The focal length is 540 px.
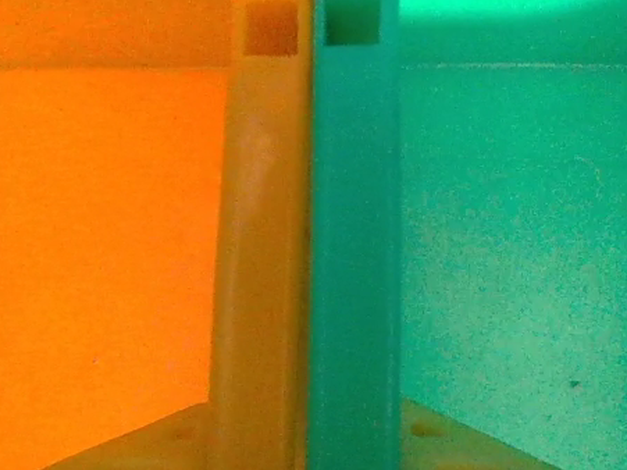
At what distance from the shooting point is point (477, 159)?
132 mm

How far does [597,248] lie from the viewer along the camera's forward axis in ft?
0.435

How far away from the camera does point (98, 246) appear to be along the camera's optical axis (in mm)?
136

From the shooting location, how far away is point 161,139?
0.137m

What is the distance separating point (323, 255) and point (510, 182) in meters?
0.091

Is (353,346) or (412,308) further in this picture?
(412,308)

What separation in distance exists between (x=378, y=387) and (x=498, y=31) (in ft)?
0.322

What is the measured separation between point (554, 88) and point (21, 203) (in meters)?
0.139

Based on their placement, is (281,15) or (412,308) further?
(412,308)

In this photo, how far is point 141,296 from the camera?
135 mm

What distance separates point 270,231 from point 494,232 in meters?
0.089

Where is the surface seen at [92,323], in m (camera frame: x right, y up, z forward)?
(-0.056, -0.022, 0.135)

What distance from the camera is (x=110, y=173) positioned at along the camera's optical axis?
0.137 m

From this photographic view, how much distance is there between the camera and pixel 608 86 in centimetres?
13.4

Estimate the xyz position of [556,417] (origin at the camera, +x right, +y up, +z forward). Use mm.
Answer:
(57, -43, 127)

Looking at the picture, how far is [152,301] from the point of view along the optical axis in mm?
135

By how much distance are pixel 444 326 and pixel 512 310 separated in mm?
17

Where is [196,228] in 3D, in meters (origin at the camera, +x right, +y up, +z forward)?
(-0.029, 0.002, 0.135)

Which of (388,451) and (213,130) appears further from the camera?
(213,130)

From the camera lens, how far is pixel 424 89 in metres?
0.134

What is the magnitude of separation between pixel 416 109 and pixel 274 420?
98 mm
